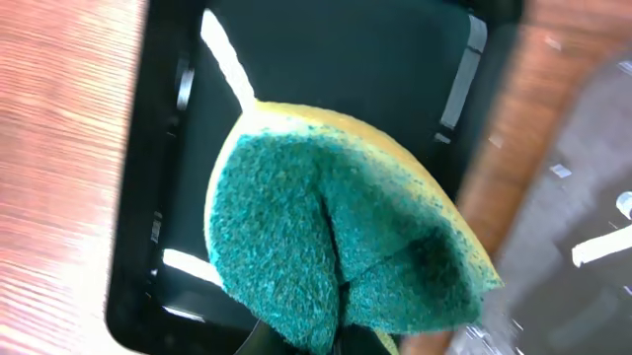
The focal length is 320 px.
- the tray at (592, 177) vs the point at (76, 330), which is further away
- The more distant is the point at (76, 330).
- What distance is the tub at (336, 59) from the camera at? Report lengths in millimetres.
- About 196 millimetres.
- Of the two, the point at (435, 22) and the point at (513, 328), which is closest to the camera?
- The point at (435, 22), I think.
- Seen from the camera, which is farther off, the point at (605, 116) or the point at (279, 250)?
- Farther: the point at (605, 116)
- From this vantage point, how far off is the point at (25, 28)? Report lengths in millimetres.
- It's roughly 212 millimetres from the lens.
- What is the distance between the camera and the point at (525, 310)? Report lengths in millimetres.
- Close to 218 millimetres.
